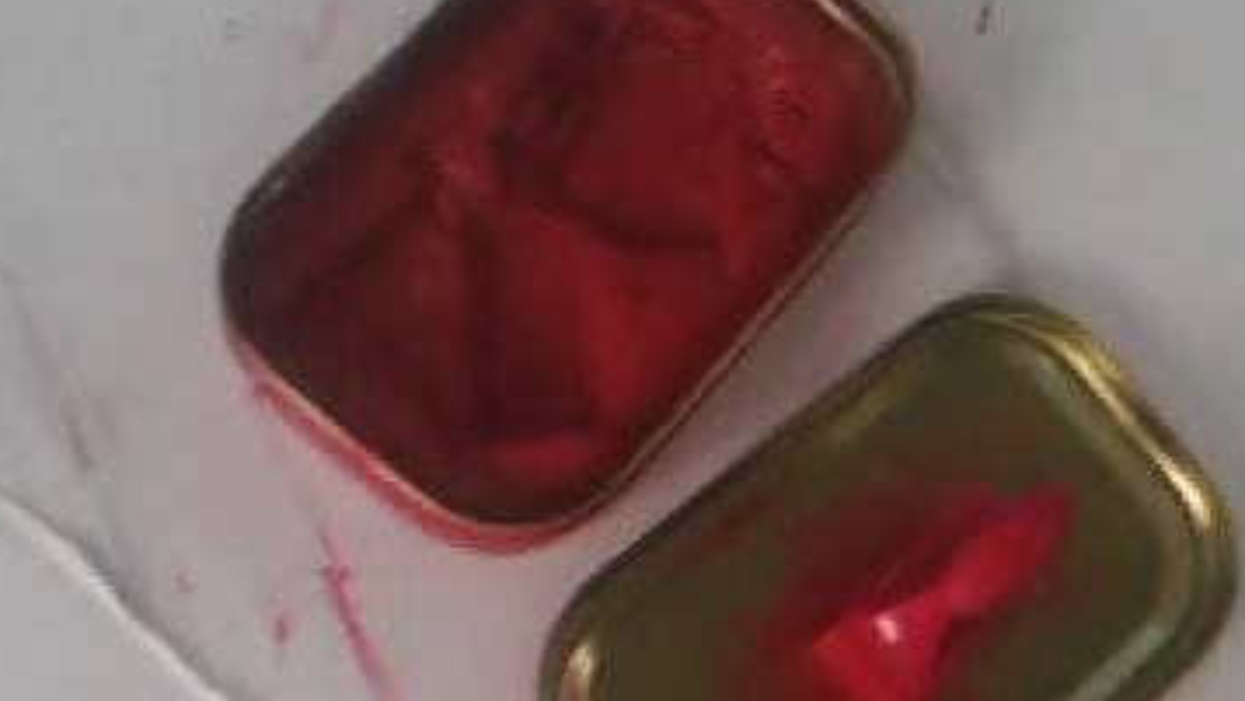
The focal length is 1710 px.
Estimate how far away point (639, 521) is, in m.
0.32
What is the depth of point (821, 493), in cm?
32.4
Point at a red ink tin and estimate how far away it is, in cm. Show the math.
Pixel: (517, 249)
Edges: (399, 50), (737, 351)
Apparent span = √((737 - 399)² + (351 - 50)²) = 453 px
True span ≈ 8.1 cm
Depth = focal length · true span / apparent span = 1710 · 8.1 / 453 = 30.6 cm
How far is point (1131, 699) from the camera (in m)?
0.32
